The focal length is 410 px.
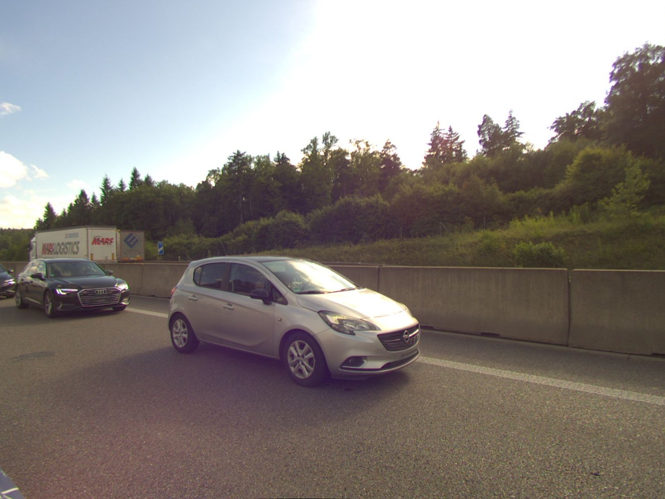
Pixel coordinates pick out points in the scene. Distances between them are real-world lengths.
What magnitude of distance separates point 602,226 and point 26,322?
29832mm

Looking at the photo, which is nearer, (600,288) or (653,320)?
(653,320)

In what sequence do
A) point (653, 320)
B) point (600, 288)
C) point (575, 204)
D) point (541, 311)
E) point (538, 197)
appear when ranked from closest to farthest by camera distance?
point (653, 320)
point (600, 288)
point (541, 311)
point (575, 204)
point (538, 197)

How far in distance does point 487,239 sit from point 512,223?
3068 millimetres

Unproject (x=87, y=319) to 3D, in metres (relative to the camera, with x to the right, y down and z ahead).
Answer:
(-5.97, 1.67, 9.71)

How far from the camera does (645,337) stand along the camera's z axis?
6.13 metres

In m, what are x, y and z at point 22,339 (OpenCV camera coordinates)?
(-5.76, 1.62, 7.35)

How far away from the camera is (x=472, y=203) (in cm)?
4028

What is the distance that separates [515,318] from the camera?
720cm

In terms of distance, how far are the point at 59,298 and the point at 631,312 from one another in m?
11.3

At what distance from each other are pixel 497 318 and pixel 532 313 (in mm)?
552

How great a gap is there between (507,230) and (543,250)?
8.04 m

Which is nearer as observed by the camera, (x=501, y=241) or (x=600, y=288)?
(x=600, y=288)

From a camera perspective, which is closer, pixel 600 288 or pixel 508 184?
pixel 600 288

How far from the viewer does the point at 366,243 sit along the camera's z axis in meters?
44.3

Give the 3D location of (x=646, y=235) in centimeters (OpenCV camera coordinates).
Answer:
(1791, -80, 2498)

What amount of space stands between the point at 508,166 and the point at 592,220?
28.5m

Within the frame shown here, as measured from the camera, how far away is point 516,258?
2710cm

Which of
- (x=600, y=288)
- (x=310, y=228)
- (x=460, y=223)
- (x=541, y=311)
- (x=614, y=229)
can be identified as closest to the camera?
(x=600, y=288)

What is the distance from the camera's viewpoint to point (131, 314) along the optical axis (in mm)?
10609

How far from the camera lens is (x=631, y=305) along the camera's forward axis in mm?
6278

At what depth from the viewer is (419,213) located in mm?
42078

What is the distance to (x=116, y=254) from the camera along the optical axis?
34.0m
